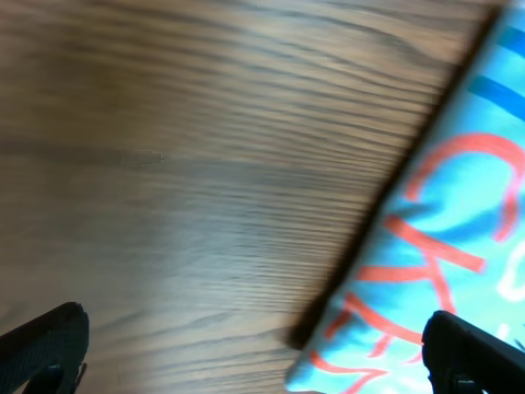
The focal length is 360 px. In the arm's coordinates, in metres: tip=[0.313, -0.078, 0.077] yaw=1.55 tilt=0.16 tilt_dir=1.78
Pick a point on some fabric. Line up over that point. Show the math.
Fabric: pixel (483, 250)
Where the gripper would land: (229, 194)
Offset right in the picture ≈ 0.139 m
Offset up in the picture ≈ -0.036 m
Picture right, in the arm's axes = (cos(yaw), sin(yaw)) = (cos(1.55), sin(1.55)) = (0.021, 1.000)
Picture up, in the arm's axes = (-sin(yaw), cos(yaw)) = (-1.000, 0.021)
Move = offset right × picture right + offset up × picture up = 0.139 × (0.021, 1.000) + (-0.036) × (-1.000, 0.021) = (0.039, 0.138) m
New position = tip + move = (0.313, -0.078) + (0.039, 0.138) = (0.352, 0.060) m
Distance to move = √(0.039² + 0.138²) = 0.143 m
Already lined up (within 0.02 m)? 0.143 ≥ 0.02, so no
